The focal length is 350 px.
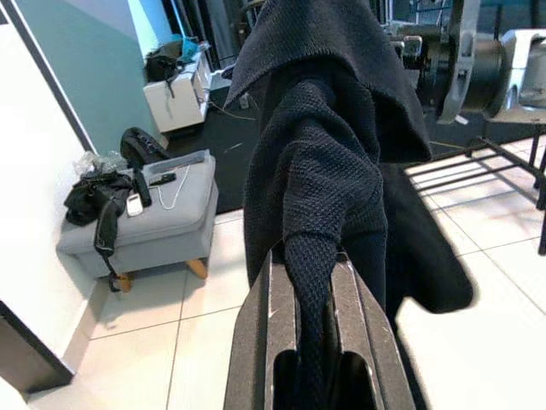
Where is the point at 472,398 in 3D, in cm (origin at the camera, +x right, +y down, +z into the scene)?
(46.8, 46.5, 82.3)

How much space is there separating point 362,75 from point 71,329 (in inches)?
48.85

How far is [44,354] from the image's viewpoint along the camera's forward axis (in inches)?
37.70

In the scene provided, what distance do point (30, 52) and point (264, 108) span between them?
1439mm

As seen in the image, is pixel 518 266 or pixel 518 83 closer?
pixel 518 83

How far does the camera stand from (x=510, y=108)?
0.247m

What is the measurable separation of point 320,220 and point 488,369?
40.61 inches

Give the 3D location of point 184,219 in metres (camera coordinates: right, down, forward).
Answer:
(-0.293, 0.048, 1.097)

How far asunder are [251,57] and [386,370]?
0.357ft

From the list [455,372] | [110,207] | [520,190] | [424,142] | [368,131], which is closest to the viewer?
[368,131]

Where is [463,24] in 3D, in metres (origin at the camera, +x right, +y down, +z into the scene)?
(0.126, -0.121, 0.231)

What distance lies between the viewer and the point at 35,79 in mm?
1178

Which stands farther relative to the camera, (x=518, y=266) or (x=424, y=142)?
(x=518, y=266)

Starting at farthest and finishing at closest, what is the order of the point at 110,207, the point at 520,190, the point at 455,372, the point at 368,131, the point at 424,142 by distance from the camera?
the point at 520,190
the point at 110,207
the point at 455,372
the point at 424,142
the point at 368,131

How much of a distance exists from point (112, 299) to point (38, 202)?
440 mm

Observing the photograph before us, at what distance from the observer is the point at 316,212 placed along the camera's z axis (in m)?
0.084

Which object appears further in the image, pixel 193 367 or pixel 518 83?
pixel 193 367

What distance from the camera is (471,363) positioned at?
890mm

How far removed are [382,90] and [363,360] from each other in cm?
10.0

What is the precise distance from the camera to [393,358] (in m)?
0.067

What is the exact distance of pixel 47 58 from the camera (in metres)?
1.265

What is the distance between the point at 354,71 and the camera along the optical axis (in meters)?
0.118

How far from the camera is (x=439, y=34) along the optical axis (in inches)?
9.54
